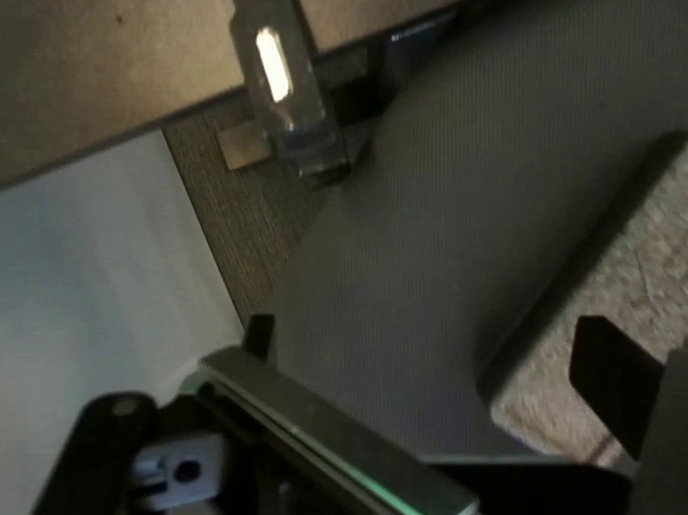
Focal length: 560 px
Prompt: How far off is the spot seen at x=667, y=271 from whoever took this picture? Roughly is fine.
Response: Its depth is about 0.22m.

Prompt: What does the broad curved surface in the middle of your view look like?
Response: It is dark grey with a fine, ribbed texture.

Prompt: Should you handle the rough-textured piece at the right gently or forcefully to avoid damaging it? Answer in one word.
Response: Gently

Prompt: How much is the distance from the spot seen at x=667, y=271 to pixel x=306, y=478? Roughly is fine.
Response: 0.19m or so.

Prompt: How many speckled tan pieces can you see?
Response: There is one speckled tan piece in view.

Prompt: From the camera's point of view, which is nearer: pixel x=508, y=123 or pixel x=306, y=478?
Response: Closer: pixel x=306, y=478

